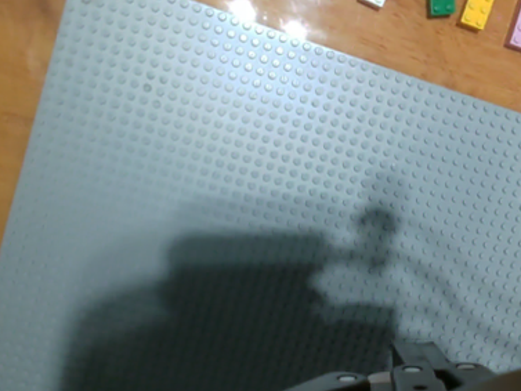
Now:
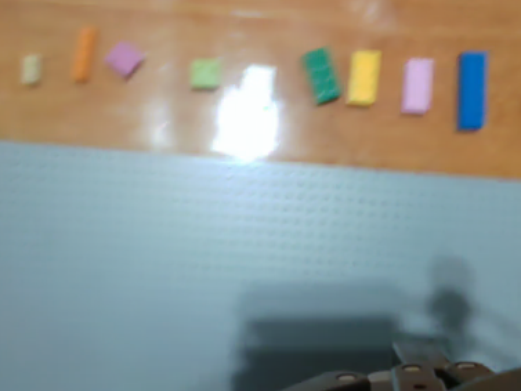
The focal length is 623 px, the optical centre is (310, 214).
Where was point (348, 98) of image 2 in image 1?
[460, 18]
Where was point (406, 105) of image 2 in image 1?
[512, 39]
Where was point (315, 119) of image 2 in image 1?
[423, 30]
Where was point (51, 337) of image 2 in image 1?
[130, 177]
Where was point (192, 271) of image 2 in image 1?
[274, 148]
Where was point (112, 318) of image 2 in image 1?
[190, 174]
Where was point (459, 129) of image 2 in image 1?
out of view
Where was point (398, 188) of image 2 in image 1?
[482, 118]
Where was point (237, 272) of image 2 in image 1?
[314, 160]
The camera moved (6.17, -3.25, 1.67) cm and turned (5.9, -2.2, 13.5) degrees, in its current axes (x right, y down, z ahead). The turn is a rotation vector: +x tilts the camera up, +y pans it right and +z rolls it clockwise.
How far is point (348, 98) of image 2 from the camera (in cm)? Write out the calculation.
Same point in image 1: (460, 18)
Lens distortion: small
With the camera's turn undone = (460, 18) rotated by (-5.9, 2.2, -13.5) degrees = (439, 53)
Shift in x = 439 − 348 = 91 px
Pixels from centre = 439 − 310 = 129 px
Depth = (focal length × move right − pixels from centre × move ahead) / shift = (623 × 6.17 − 129 × 1.67) / 91 = (3843.91 − 215.43) / 91 = 3628.48 / 91 = 39.9 cm
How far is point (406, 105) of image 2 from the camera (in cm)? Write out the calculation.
Same point in image 1: (512, 39)
Lens distortion: small
With the camera's turn undone = (512, 39) rotated by (-5.9, 2.2, -13.5) degrees = (494, 60)
Shift in x = 494 − 406 = 88 px
Pixels from centre = 494 − 310 = 184 px
Depth = (focal length × move right − pixels from centre × move ahead) / shift = (623 × 6.17 − 184 × 1.67) / 88 = (3843.91 − 307.28) / 88 = 3536.63 / 88 = 40.2 cm
